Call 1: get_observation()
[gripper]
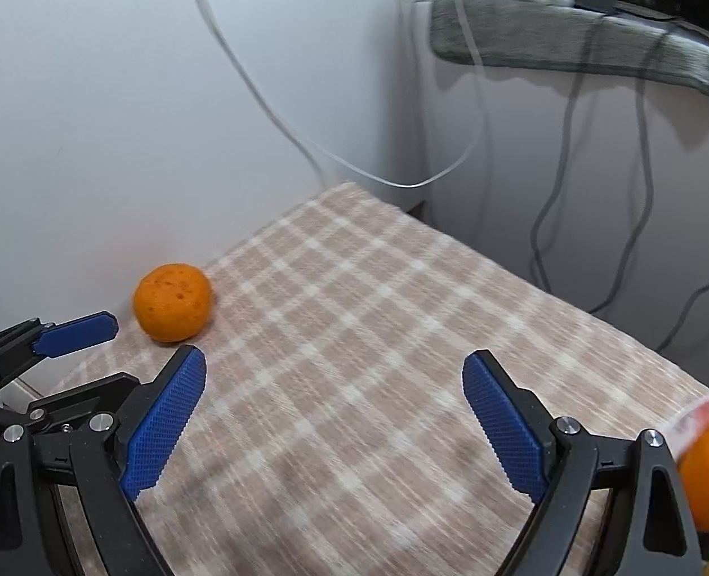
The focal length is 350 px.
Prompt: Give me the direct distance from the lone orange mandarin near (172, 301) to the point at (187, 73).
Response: I'd say 20.0 cm.

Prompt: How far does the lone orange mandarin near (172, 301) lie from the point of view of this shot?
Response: It's 25.1 cm away.

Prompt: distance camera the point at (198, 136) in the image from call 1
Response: Estimated at 27.3 cm.

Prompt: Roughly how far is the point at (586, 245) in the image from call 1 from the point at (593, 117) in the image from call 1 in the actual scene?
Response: That's roughly 16.6 cm.

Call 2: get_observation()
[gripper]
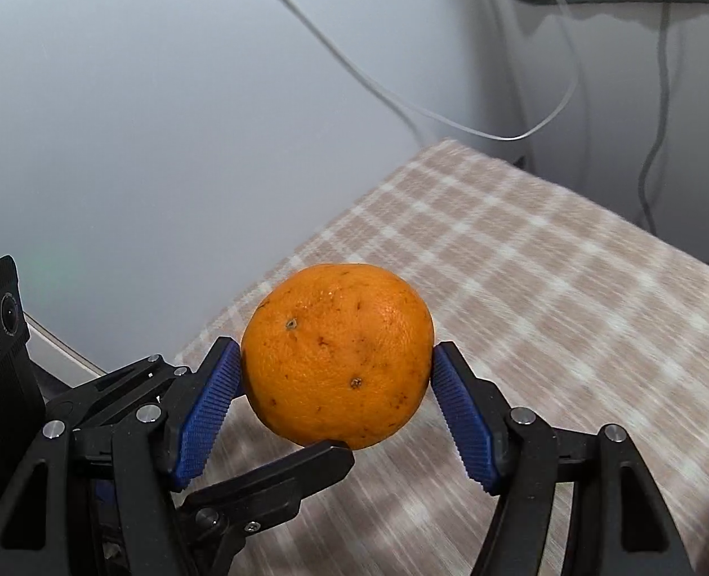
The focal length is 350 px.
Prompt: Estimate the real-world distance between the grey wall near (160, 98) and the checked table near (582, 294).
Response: roughly 33.2 cm

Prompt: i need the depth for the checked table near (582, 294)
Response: Approximately 18.2 cm.

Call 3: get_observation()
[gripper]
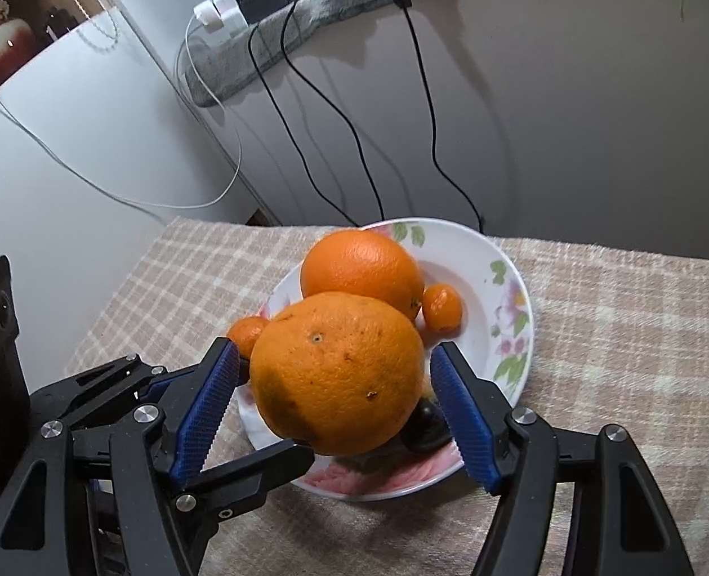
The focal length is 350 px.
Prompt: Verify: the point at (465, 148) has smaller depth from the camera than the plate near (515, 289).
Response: no

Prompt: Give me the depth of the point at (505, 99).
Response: The point at (505, 99) sits about 29.5 cm away.

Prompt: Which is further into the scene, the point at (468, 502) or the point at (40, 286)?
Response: That's the point at (40, 286).

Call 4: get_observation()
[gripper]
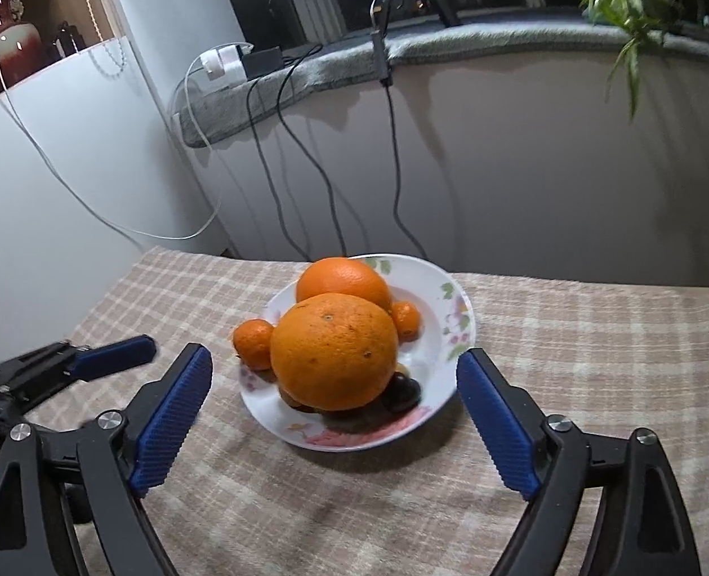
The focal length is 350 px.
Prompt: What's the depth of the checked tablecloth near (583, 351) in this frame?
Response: The checked tablecloth near (583, 351) sits about 21.2 cm away.

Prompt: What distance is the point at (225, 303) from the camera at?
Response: It's 37.1 cm away.

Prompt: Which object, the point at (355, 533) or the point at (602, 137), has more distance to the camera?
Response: The point at (602, 137) lies farther out.

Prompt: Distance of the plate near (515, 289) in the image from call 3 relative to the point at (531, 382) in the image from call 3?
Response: My estimate is 5.1 cm.

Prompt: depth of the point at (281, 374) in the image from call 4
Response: That's 18.4 cm.

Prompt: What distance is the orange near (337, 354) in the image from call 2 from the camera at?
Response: 9.8 cm or so.

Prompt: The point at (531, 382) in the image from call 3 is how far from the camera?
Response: Roughly 16.5 cm from the viewpoint.

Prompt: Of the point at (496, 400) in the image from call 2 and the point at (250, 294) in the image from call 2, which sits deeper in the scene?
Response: Farther: the point at (250, 294) in the image from call 2

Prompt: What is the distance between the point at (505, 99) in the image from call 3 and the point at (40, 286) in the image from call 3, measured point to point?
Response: approx 66.7 cm

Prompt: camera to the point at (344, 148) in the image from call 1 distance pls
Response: The camera is 39.6 cm from the point at (344, 148) in the image from call 1.

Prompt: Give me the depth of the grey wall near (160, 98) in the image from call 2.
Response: Looks like 20.9 cm.

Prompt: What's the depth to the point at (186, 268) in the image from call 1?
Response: 27.5 cm or so.

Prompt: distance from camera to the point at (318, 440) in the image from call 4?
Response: About 19.5 cm from the camera.

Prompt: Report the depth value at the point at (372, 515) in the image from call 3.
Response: Around 15.5 cm.

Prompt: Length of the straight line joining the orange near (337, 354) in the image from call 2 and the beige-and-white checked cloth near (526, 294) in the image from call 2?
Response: The distance is about 15.6 cm.

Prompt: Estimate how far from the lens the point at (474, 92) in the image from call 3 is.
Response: Maybe 30.6 cm.

